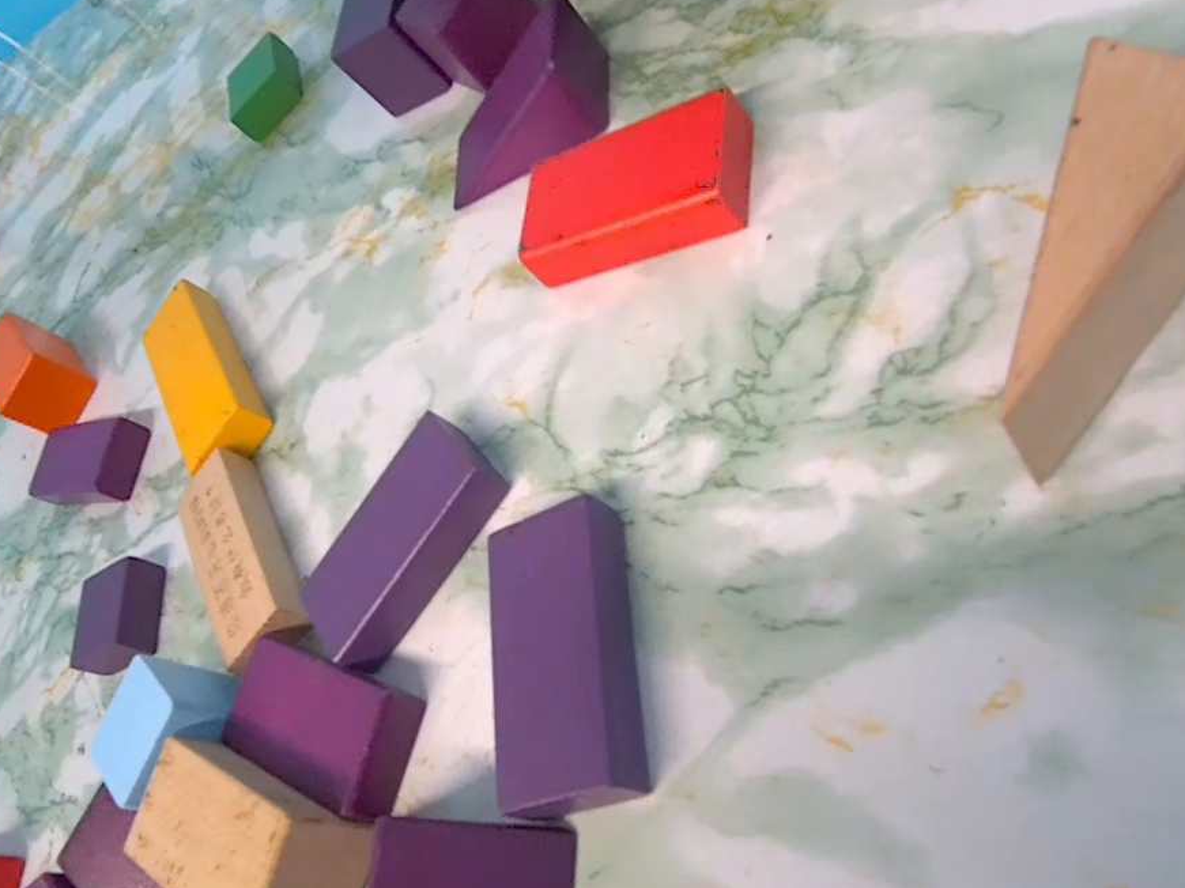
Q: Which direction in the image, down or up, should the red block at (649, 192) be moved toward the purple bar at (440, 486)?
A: down
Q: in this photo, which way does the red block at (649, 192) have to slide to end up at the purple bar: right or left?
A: left
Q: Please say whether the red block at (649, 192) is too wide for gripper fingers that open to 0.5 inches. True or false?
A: True
